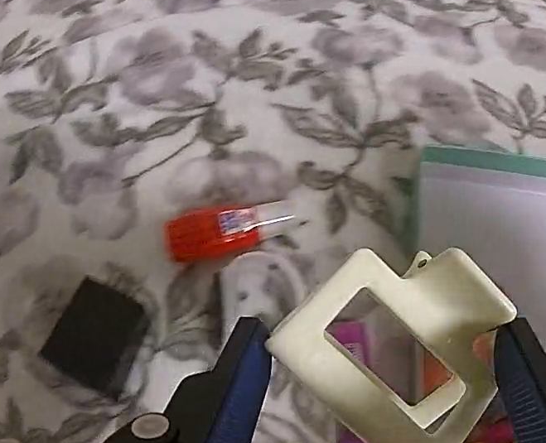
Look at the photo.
[request] depth of the spot at pixel column 48, row 397 relative to the spot at pixel column 230, row 341, how much more
Roughly is fine.
[reply] 135 millimetres
[request] Has the spot at pixel column 496, row 110 got more than 700 millimetres of space between it and the camera? Reply YES or NO.
[reply] NO
[request] Can you tell me whether the spot at pixel column 311, row 325 or the spot at pixel column 385, row 247 is closer to the camera?
[reply] the spot at pixel column 311, row 325
[request] Find the depth of the spot at pixel column 6, row 79. Roughly is fine.
[reply] 358 millimetres
[request] Camera-to-spot at pixel column 434, row 86 range? Roughly is fine.
[reply] 349 millimetres
[request] Distance between the spot at pixel column 385, row 247 and the spot at pixel column 48, row 397 please
Roughly is fine.
[reply] 209 millimetres
